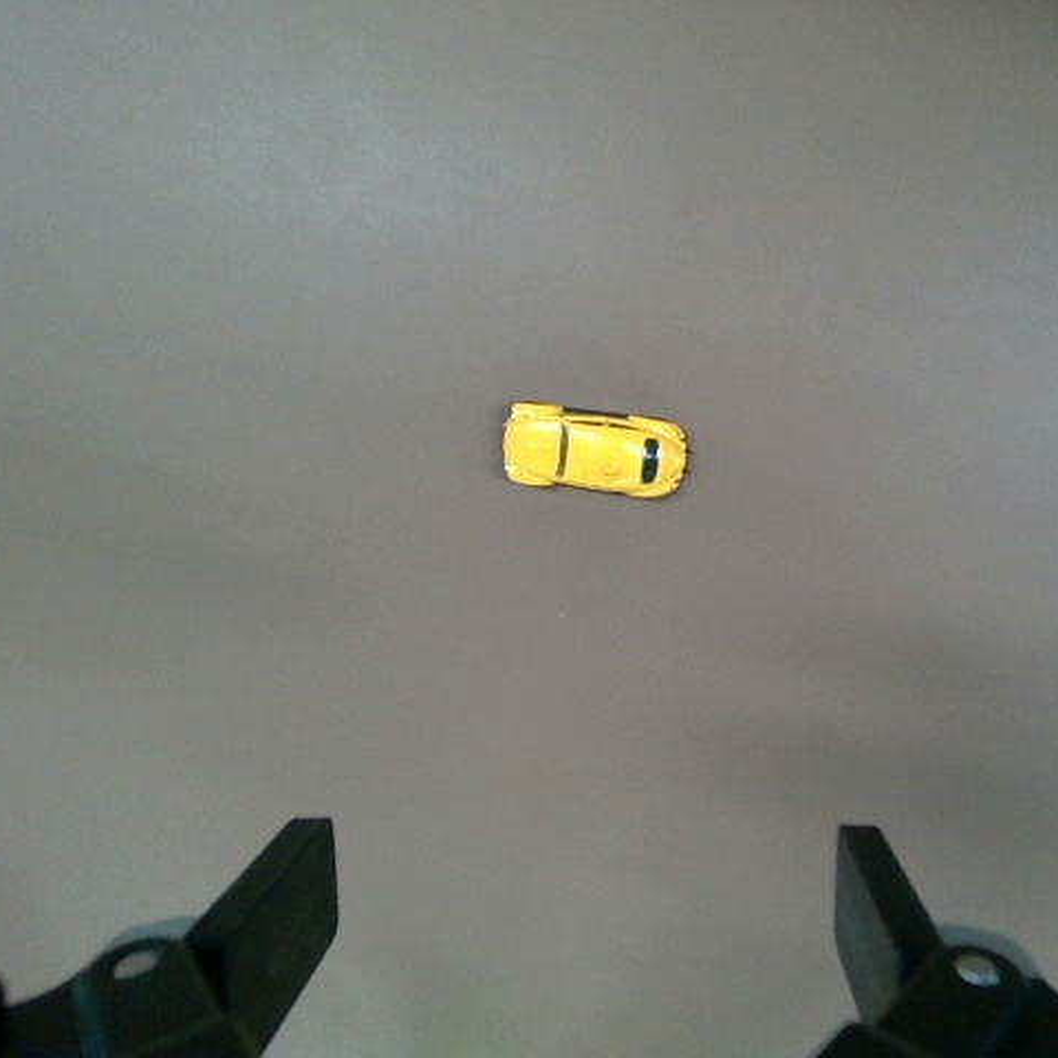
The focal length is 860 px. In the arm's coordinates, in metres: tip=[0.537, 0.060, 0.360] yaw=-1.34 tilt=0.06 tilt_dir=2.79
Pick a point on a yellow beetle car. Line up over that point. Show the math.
Yellow beetle car: at (552, 441)
Going straight down, the gripper lands at: (645, 531)
Gap right in the image ≈ -0.050 m
Gap up in the image ≈ 0.057 m
Image right, in the arm's axes = (cos(yaw), sin(yaw)) = (cos(-1.34), sin(-1.34)) = (0.229, -0.973)
Image up, in the arm's axes = (-sin(yaw), cos(yaw)) = (0.973, 0.229)
Move = gap right × image right + gap up × image up = -0.050 × (0.229, -0.973) + 0.057 × (0.973, 0.229) = (0.044, 0.062) m
New position = tip + move = (0.537, 0.060) + (0.044, 0.062) = (0.581, 0.122) m
Distance to move = √(0.044² + 0.062²) = 0.076 m
Already lined up (within 0.02 m)? 0.076 ≥ 0.02, so no
